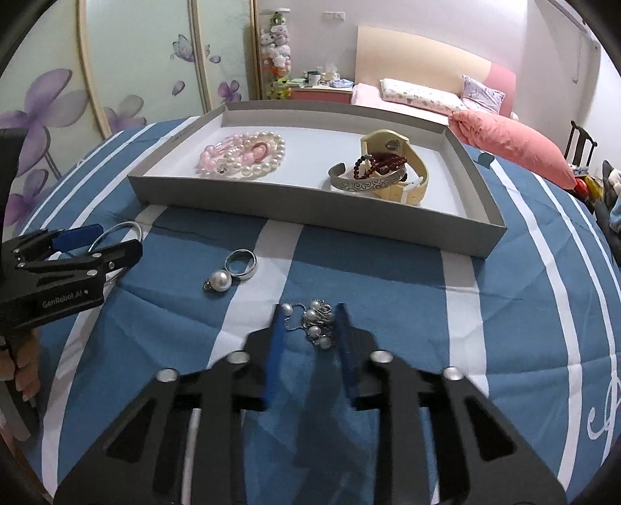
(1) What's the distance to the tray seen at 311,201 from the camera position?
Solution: The tray seen at 311,201 sits about 15.3 centimeters away.
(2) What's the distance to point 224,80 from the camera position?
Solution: Point 224,80 sits about 131.6 centimeters away.
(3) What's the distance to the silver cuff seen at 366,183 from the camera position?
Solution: The silver cuff seen at 366,183 sits about 16.7 centimeters away.
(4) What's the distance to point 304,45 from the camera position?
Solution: Point 304,45 sits about 147.2 centimeters away.
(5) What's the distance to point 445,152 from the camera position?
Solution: Point 445,152 sits about 25.1 centimeters away.
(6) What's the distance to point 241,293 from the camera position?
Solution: Point 241,293 sits about 13.8 centimeters away.
